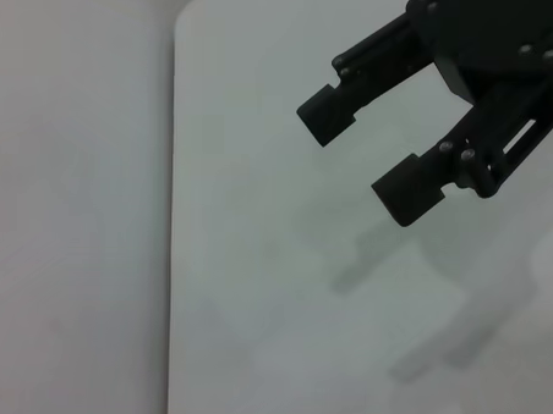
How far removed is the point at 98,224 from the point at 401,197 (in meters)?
0.29

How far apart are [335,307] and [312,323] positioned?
1.6 centimetres

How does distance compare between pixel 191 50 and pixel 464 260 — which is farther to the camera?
pixel 191 50

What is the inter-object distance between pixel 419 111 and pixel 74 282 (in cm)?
22.6

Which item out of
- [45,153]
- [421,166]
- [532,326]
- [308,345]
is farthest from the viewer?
[45,153]

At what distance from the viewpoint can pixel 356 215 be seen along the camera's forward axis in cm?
41.8

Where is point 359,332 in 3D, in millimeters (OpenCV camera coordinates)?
(42, 65, 379)

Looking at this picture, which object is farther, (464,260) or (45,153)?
(45,153)

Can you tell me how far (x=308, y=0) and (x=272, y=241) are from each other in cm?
19.7

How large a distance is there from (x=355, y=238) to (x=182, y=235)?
5.42 inches

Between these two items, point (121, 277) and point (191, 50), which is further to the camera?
point (191, 50)

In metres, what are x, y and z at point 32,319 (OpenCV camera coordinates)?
(-0.132, 0.061, 0.408)

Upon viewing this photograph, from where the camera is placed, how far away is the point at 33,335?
1.330ft

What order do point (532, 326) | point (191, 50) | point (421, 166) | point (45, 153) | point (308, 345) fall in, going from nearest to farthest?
point (421, 166) → point (532, 326) → point (308, 345) → point (45, 153) → point (191, 50)

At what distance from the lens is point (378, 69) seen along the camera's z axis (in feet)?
0.92

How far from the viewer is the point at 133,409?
1.486 ft

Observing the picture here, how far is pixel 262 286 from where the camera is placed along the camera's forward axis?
0.43 meters

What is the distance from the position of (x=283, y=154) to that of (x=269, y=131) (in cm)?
2.7

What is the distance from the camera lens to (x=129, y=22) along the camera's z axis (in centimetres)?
59.3

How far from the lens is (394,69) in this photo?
0.924ft

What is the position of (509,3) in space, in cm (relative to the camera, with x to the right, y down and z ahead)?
(7.9, -6.9, 25.3)

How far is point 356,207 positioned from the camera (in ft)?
1.38

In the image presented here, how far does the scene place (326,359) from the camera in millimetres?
384
